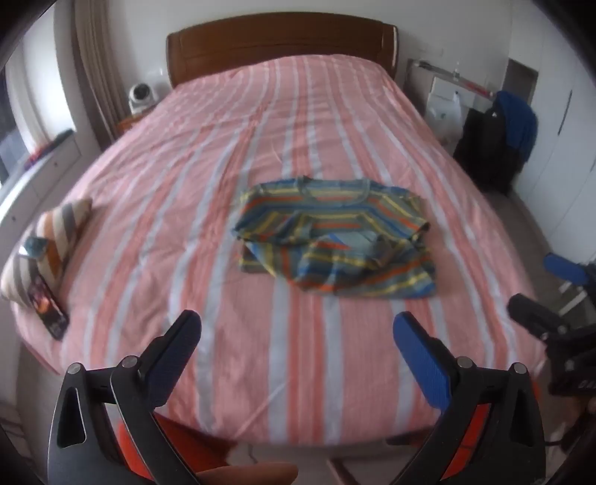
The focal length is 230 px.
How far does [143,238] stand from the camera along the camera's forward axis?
1.743ft

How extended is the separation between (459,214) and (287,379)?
1.727 ft

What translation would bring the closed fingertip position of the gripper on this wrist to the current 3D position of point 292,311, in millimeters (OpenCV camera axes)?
(-5, 70, 231)

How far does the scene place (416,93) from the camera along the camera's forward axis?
1.328m

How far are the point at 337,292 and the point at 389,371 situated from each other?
15.7 centimetres

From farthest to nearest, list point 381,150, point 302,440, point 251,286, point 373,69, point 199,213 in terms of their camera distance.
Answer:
point 373,69 > point 381,150 > point 199,213 > point 251,286 > point 302,440

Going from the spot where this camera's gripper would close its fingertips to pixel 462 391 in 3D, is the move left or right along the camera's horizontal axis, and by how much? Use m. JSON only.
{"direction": "right", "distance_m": 0.055}

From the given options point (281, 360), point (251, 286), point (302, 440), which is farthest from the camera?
point (251, 286)

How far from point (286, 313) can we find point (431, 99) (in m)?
1.763

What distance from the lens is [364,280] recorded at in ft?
1.249

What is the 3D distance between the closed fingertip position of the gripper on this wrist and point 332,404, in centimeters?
23.1

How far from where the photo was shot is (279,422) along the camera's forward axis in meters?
0.252

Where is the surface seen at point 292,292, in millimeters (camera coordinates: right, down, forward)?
(-6, 78, 385)

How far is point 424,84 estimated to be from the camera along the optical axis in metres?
1.191

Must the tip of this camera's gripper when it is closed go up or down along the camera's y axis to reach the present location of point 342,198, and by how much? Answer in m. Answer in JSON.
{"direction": "up", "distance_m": 0.151}

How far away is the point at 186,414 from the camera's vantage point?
0.852 ft

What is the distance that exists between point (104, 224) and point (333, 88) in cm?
145.9

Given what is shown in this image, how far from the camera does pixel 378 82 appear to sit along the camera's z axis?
1208 millimetres

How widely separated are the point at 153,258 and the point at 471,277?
702 millimetres

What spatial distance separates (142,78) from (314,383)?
98.86 inches

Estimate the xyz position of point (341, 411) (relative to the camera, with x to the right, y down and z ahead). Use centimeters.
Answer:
(6.3, 22.7, 25.5)

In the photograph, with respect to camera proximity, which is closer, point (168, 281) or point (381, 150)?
point (168, 281)

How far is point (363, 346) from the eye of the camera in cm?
31.0

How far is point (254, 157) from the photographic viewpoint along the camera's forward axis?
73.9 centimetres

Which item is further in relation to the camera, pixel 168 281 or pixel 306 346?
pixel 168 281

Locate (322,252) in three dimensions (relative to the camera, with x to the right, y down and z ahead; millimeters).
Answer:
(49, 10, 427)

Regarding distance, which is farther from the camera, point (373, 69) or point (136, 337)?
point (373, 69)
